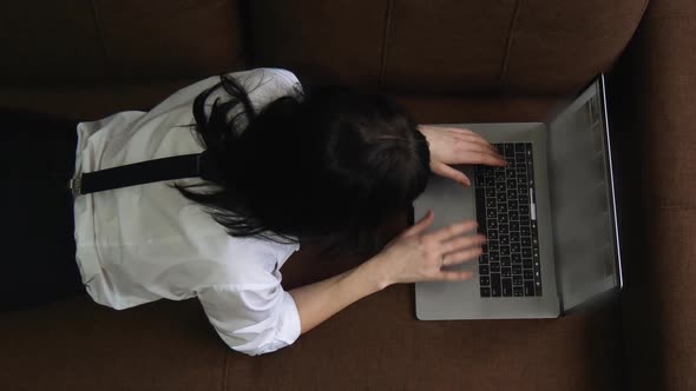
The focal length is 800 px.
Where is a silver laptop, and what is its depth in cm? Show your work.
Position in the image: (532, 219)
Edges: (473, 318), (603, 78)
Apparent size = sqrt((603 - 473)^2 + (318 - 78)^2) = 273 px
Real size ≈ 47.7 cm
Depth = focal length * real size / apparent size = 800 * 47.7 / 273 = 139.8 cm
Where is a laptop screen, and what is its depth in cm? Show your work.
Position in the image: (582, 200)
Edges: (582, 94), (584, 302)
Apparent size = sqrt((584 - 582)^2 + (302 - 94)^2) = 208 px
Real size ≈ 33.8 cm
Depth = focal length * real size / apparent size = 800 * 33.8 / 208 = 130.0 cm
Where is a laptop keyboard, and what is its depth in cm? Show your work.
Position in the image: (509, 225)
Edges: (506, 143), (510, 296)
Apparent size = sqrt((510 - 506)^2 + (296 - 143)^2) = 153 px
Real size ≈ 27.0 cm
Depth = focal length * real size / apparent size = 800 * 27.0 / 153 = 141.2 cm
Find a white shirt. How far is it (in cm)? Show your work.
Position in the image: (178, 229)
Edges: (117, 113), (249, 353)
Apparent size = sqrt((249 - 117)^2 + (353 - 113)^2) = 274 px
Real size ≈ 40.5 cm
Depth = focal length * real size / apparent size = 800 * 40.5 / 274 = 118.2 cm
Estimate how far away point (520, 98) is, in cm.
150.7
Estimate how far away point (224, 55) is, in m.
1.456
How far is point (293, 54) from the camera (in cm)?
142.0
